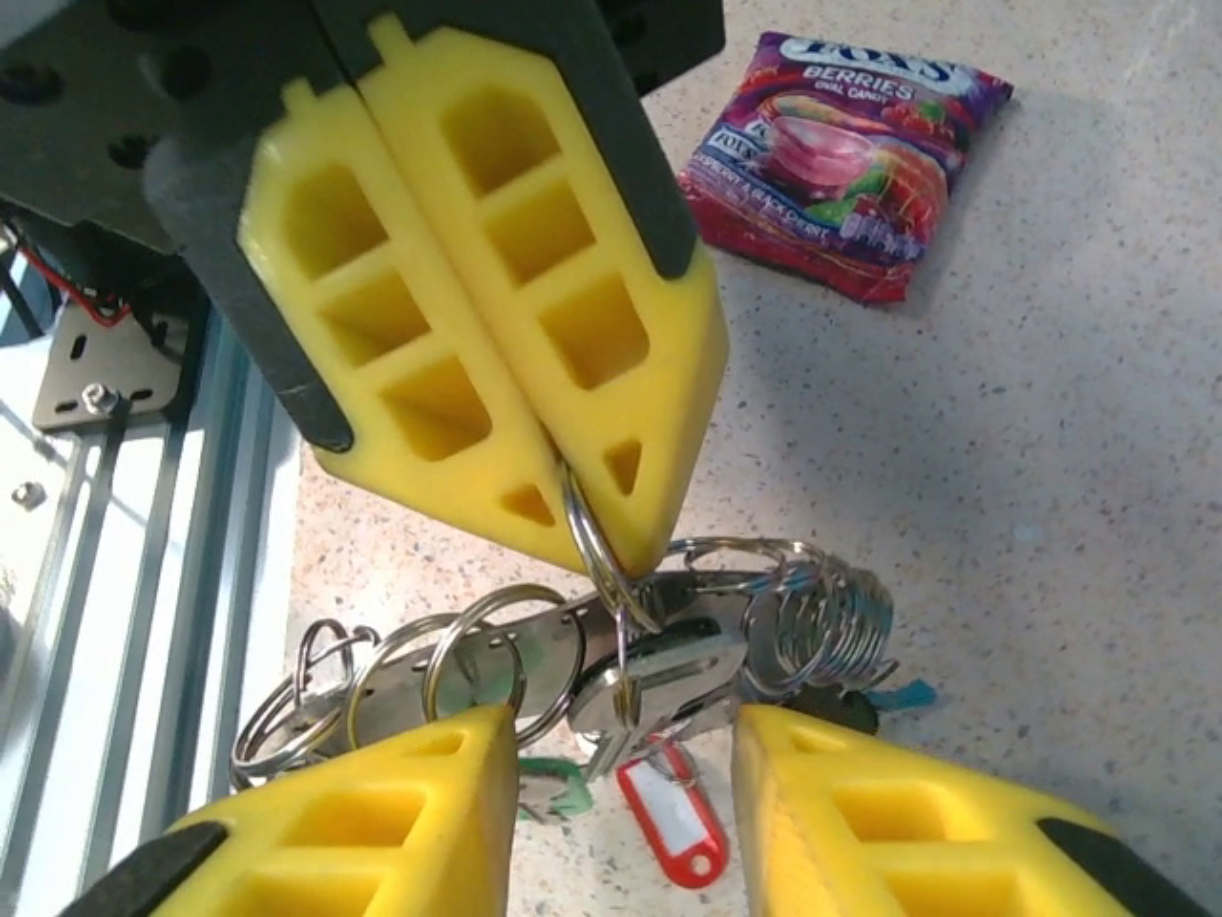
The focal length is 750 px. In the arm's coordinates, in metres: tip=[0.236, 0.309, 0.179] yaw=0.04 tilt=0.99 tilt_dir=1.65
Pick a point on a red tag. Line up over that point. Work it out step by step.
Red tag: pixel (680, 826)
Where the gripper would land: (659, 838)
Error right in the image: about 0.007 m
Error up in the image: about 0.004 m
Image right, in the arm's axes = (cos(yaw), sin(yaw)) = (cos(0.04), sin(0.04)) = (0.999, 0.040)
Image up, in the arm's axes = (-sin(yaw), cos(yaw)) = (-0.040, 0.999)
Move = error right * image right + error up * image up = 0.007 * (0.999, 0.040) + 0.004 * (-0.040, 0.999) = (0.007, 0.004) m
New position = tip + move = (0.236, 0.309) + (0.007, 0.004) = (0.243, 0.313) m
Length of the move = sqrt(0.007^2 + 0.004^2) = 0.008 m
Lined up to begin with (within 0.02 m)? 0.008 < 0.02, so yes
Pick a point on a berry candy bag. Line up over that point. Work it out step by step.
Berry candy bag: pixel (825, 170)
Where the gripper would land: (659, 838)
Error right in the image: about 0.087 m
Error up in the image: about 0.272 m
Image right, in the arm's axes = (cos(yaw), sin(yaw)) = (cos(0.04), sin(0.04)) = (0.999, 0.040)
Image up, in the arm's axes = (-sin(yaw), cos(yaw)) = (-0.040, 0.999)
Move = error right * image right + error up * image up = 0.087 * (0.999, 0.040) + 0.272 * (-0.040, 0.999) = (0.076, 0.275) m
New position = tip + move = (0.236, 0.309) + (0.076, 0.275) = (0.312, 0.584) m
Length of the move = sqrt(0.076^2 + 0.275^2) = 0.285 m
Lined up to begin with (within 0.02 m)? 0.285 >= 0.02, so no
